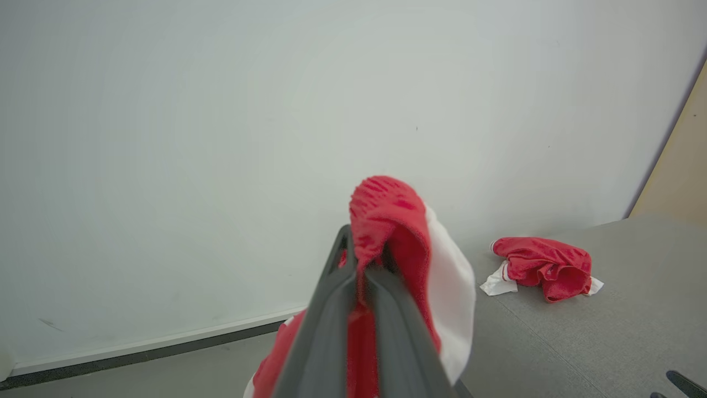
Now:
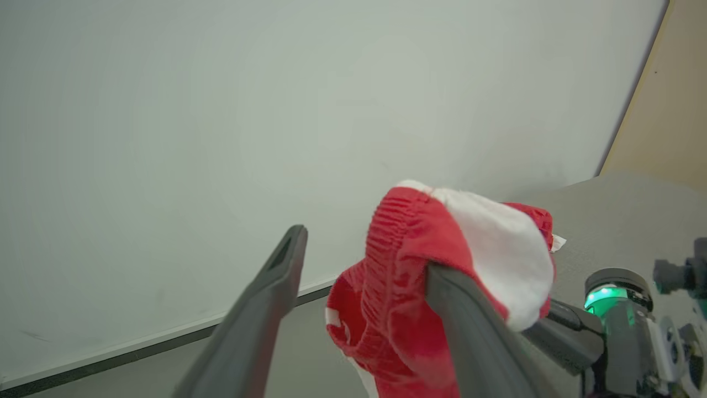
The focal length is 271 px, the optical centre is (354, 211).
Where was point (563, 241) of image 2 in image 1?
[600, 284]
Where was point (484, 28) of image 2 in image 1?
[525, 62]
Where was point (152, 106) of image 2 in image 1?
[199, 113]
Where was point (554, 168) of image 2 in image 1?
[584, 206]
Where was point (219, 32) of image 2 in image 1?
[271, 48]
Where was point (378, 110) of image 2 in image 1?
[413, 134]
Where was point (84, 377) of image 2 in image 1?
[92, 372]
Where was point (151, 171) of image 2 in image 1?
[189, 174]
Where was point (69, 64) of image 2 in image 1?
[127, 65]
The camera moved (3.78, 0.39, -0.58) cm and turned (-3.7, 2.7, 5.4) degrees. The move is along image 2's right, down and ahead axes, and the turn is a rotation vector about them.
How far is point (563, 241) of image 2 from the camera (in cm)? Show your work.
Match in image 1: (600, 284)
Lens distortion: too large to triangulate
Depth by eye: about 57.6 cm
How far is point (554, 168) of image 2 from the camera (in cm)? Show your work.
Match in image 1: (584, 206)
Lens distortion: small
With the camera's turn undone = (584, 206) rotated by (3.7, -2.7, -5.4) degrees = (562, 169)
Parallax in x = 562 - 554 = 8 px, too small to triangulate
Depth by eye: about 124.8 cm
